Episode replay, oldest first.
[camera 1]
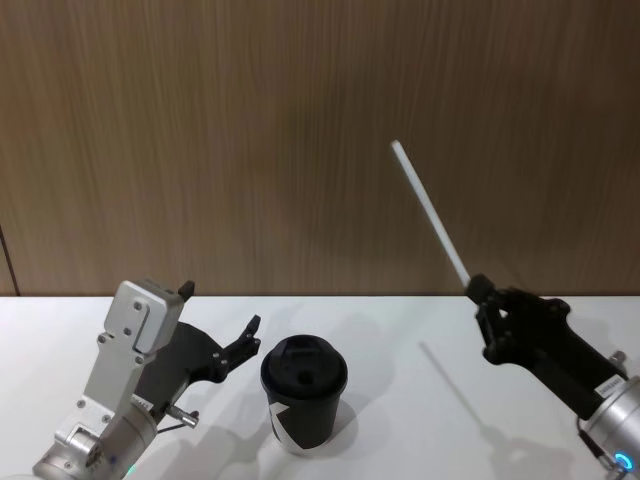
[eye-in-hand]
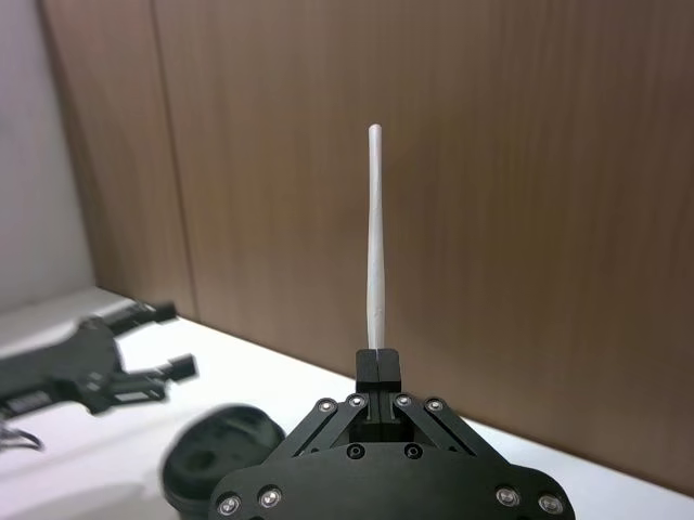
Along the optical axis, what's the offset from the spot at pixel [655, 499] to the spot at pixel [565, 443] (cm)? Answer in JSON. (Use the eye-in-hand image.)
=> {"value_cm": 5.6}
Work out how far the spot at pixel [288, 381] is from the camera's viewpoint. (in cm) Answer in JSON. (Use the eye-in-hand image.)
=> {"value_cm": 56.0}
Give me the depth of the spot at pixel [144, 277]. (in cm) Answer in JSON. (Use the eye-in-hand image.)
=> {"value_cm": 84.2}
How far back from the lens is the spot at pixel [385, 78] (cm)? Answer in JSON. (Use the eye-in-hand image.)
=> {"value_cm": 42.5}
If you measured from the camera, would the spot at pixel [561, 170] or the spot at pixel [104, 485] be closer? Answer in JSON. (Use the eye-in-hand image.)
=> {"value": "spot at pixel [561, 170]"}
